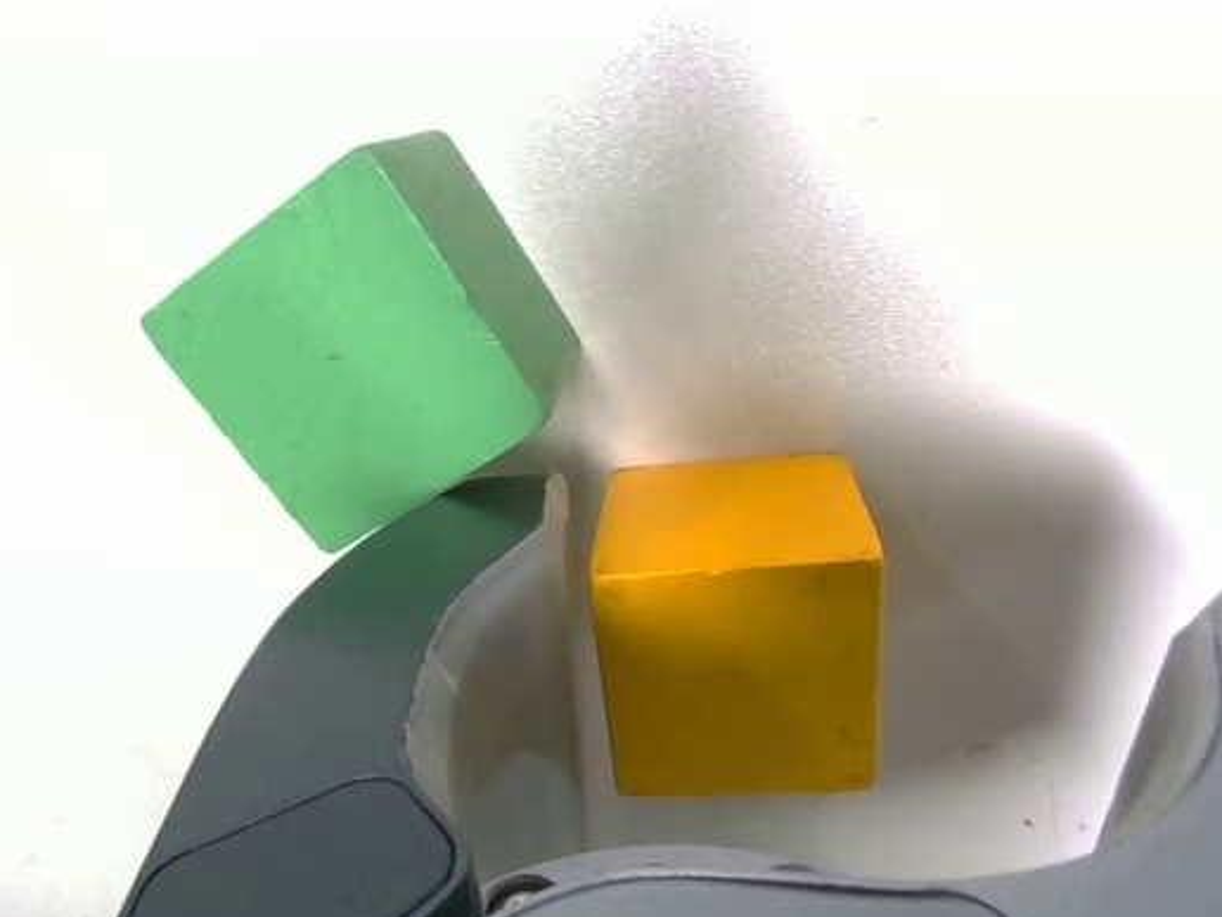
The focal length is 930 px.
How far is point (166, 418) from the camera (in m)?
0.169
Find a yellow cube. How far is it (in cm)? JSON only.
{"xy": [737, 624], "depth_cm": 12.3}
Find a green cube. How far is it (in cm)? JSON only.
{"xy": [361, 335], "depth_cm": 11.7}
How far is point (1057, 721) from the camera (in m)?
0.177
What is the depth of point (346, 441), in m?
0.124
